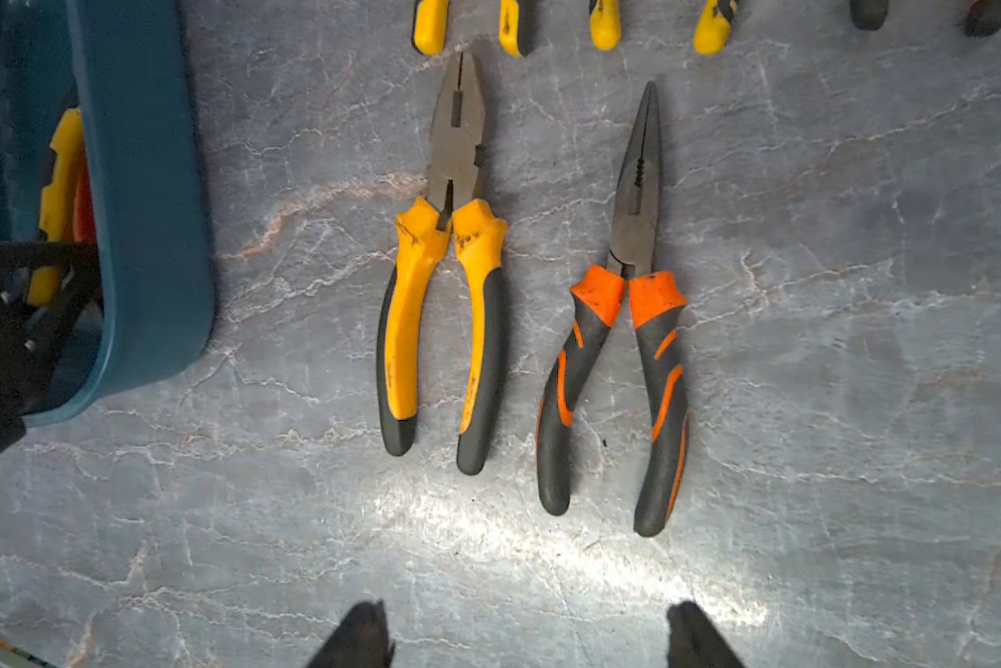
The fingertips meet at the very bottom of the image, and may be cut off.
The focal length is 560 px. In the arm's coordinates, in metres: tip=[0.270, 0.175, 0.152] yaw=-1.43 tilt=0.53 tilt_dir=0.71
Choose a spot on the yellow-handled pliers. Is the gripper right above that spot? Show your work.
Yellow-handled pliers: at (456, 180)
Where the gripper would land: (625, 445)
Gap right in the image ≈ -0.068 m
Gap up in the image ≈ 0.102 m
Image right, in the arm's axes = (cos(yaw), sin(yaw)) = (cos(-1.43), sin(-1.43)) = (0.140, -0.990)
Image up, in the arm's axes = (-sin(yaw), cos(yaw)) = (0.990, 0.140)
Move = gap right × image right + gap up × image up = -0.068 × (0.140, -0.990) + 0.102 × (0.990, 0.140) = (0.091, 0.082) m
New position = tip + move = (0.270, 0.175) + (0.091, 0.082) = (0.361, 0.257) m
Distance to move = √(0.091² + 0.082²) = 0.122 m
Lined up (within 0.02 m)? 0.122 ≥ 0.02, so no
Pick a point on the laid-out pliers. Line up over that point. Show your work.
Laid-out pliers: at (600, 291)
Where the gripper would land: (625, 445)
Gap right in the image ≈ -0.009 m
Gap up in the image ≈ 0.059 m
Image right, in the arm's axes = (cos(yaw), sin(yaw)) = (cos(-1.43), sin(-1.43)) = (0.140, -0.990)
Image up, in the arm's axes = (-sin(yaw), cos(yaw)) = (0.990, 0.140)
Move = gap right × image right + gap up × image up = -0.009 × (0.140, -0.990) + 0.059 × (0.990, 0.140) = (0.057, 0.017) m
New position = tip + move = (0.270, 0.175) + (0.057, 0.017) = (0.327, 0.192) m
Distance to move = √(0.057² + 0.017²) = 0.059 m
Lined up already (within 0.02 m)? 0.059 ≥ 0.02, so no
